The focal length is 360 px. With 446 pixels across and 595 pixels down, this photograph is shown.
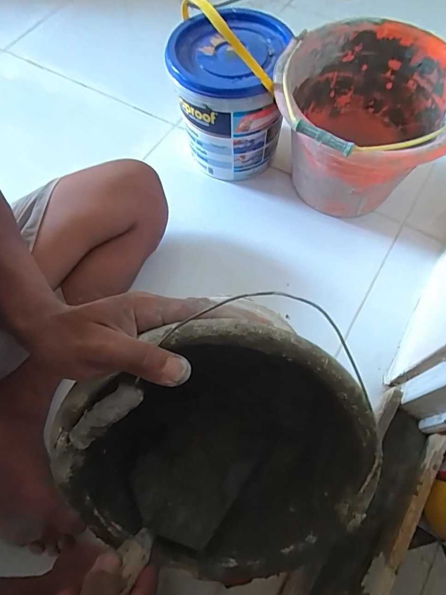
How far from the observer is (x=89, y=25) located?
49.32 inches

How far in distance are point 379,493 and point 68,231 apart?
0.526 metres

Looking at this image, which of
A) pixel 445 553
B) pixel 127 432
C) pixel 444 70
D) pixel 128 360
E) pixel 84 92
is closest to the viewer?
pixel 128 360

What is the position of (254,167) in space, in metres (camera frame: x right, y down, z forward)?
(0.060, -0.243, 0.696)

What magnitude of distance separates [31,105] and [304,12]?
76.3cm

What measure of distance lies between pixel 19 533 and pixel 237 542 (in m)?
0.272

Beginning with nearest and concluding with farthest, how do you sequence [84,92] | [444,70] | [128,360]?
[128,360] < [444,70] < [84,92]

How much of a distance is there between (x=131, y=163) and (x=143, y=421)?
1.240ft

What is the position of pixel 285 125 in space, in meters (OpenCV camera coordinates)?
(0.130, -0.353, 0.764)

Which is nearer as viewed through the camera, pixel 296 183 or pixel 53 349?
pixel 53 349

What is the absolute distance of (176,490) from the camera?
364 mm

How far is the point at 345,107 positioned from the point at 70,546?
0.832 m

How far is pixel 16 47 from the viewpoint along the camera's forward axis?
0.924 meters

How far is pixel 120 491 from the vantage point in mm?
357

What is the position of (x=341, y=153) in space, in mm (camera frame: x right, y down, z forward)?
(150, -181, 464)

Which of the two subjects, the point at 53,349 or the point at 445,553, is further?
the point at 445,553

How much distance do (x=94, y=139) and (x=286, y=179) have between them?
0.471 meters

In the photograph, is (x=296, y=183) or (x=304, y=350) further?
(x=296, y=183)

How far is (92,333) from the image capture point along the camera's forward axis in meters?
0.245

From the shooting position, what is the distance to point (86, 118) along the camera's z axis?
0.861 meters

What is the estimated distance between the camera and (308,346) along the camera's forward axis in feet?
0.851

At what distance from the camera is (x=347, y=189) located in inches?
22.66

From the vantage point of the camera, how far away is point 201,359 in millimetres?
398
